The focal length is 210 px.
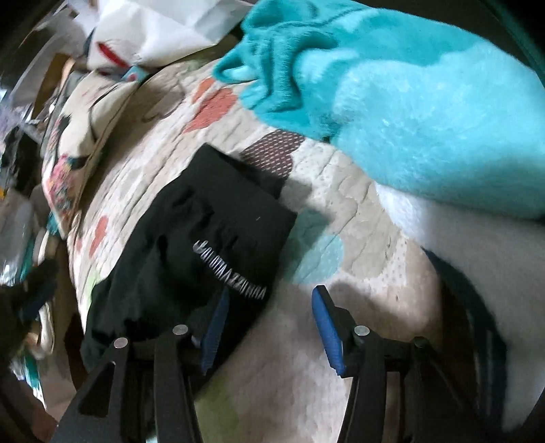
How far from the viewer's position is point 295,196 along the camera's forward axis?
168mm

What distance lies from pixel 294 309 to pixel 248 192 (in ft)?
0.297

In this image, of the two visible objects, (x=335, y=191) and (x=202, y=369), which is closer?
(x=202, y=369)

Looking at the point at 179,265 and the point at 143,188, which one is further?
the point at 143,188

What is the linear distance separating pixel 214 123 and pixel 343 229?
224 millimetres

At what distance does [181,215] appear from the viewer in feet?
0.540

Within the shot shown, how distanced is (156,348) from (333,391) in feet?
0.358

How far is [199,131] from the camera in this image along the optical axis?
0.259 metres

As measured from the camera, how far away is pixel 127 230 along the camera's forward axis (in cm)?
26.6

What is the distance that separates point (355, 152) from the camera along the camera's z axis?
4.66 inches

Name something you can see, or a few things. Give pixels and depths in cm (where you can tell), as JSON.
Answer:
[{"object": "quilted bedspread", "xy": [341, 191], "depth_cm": 15.3}, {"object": "fluffy turquoise blanket", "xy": [426, 102]}, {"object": "black pants", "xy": [204, 239], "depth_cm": 15.0}]

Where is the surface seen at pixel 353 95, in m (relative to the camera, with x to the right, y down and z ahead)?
(0.047, -0.079, 0.093)

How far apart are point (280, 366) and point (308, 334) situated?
1.21 inches

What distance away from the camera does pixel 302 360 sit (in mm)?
120

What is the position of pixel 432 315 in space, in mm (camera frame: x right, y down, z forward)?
(101, 50, 94)

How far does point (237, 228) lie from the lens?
147mm

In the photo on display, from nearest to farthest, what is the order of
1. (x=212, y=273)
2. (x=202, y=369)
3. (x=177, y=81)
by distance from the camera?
(x=202, y=369)
(x=212, y=273)
(x=177, y=81)

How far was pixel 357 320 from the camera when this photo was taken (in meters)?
0.116
